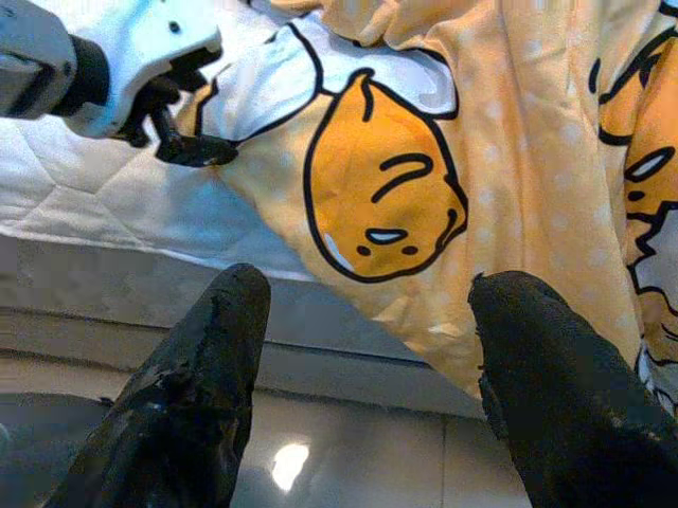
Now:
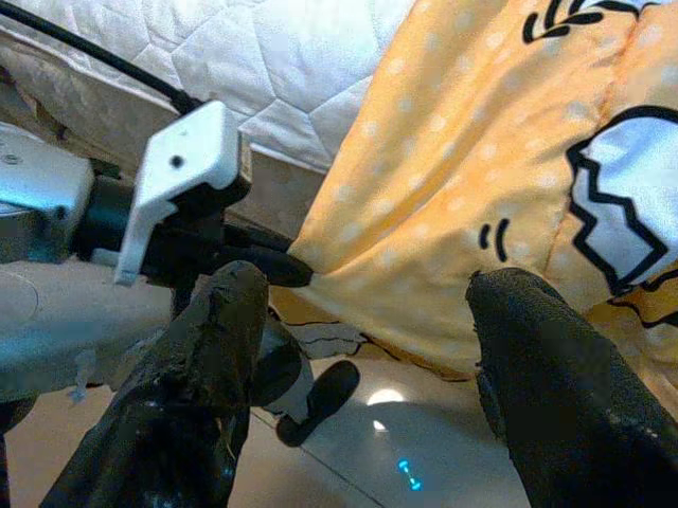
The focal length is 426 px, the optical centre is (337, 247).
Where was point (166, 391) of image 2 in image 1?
on the gripper
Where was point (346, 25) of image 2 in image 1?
hidden
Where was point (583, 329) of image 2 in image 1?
on the gripper
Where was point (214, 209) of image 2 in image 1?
moved
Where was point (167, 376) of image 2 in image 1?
on the gripper
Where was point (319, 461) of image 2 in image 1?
out of view
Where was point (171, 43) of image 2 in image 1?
out of view
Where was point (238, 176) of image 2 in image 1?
moved
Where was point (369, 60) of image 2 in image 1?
hidden
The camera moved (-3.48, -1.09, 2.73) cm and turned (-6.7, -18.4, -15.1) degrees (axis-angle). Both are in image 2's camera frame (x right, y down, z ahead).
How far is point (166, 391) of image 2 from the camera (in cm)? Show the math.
In image 1: it moves with the camera, so can't triangulate
Estimated depth ≈ 6.1 cm
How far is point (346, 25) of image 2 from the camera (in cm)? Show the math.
In image 1: hidden, so can't triangulate
Estimated depth ≈ 34.0 cm
